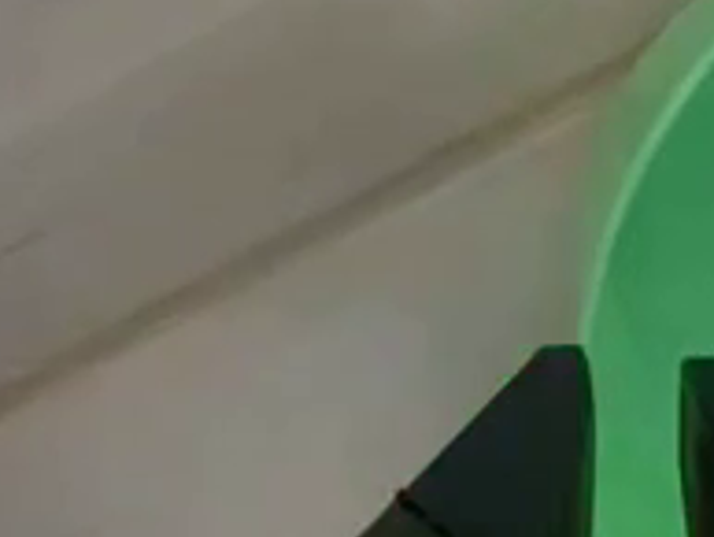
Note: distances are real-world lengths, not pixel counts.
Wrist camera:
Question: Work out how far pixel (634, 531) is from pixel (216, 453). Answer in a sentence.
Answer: distance from pixel (634, 531) to pixel (216, 453) is roughly 0.064 m

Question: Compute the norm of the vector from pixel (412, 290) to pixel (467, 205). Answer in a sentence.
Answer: The real-world distance between pixel (412, 290) and pixel (467, 205) is approximately 0.015 m.

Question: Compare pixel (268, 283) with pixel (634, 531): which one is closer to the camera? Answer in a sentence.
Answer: For pixel (268, 283) versus pixel (634, 531), closer to the camera is pixel (634, 531).

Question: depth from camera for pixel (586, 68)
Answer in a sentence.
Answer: The estimated depth of pixel (586, 68) from the camera is 0.167 m.

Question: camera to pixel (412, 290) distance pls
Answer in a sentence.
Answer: The distance between the lens and pixel (412, 290) is 0.177 m.

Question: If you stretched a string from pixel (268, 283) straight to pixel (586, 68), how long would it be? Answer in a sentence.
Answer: Pixel (268, 283) and pixel (586, 68) are 0.055 m apart.

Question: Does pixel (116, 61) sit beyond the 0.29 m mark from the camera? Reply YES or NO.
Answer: NO

